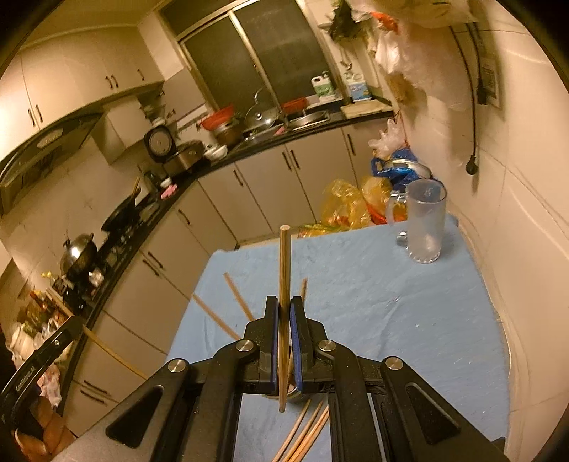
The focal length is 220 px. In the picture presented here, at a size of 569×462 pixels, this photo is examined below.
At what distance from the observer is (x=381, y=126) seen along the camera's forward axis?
1.028 meters

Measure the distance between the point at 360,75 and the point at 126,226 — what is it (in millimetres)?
1876

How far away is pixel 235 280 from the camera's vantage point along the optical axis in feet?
1.811

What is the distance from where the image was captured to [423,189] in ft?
1.068

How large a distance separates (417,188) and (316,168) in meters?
1.068

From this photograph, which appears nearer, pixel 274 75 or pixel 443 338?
pixel 443 338

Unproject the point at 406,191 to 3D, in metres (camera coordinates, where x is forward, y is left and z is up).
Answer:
(0.329, -0.221, 0.095)

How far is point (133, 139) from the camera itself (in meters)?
1.178

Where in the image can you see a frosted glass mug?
(423, 220)

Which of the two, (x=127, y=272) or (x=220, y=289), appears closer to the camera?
(x=220, y=289)

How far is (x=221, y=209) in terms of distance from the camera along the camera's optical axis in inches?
66.32

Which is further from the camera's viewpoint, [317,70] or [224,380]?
[317,70]

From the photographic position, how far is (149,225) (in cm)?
109.0

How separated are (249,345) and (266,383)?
1.7 centimetres

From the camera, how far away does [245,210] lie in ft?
5.436

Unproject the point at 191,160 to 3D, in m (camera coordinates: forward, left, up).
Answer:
(1.415, 0.647, 0.619)

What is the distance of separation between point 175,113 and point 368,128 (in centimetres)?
167.7

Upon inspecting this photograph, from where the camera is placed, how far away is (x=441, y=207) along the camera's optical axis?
28.6 cm
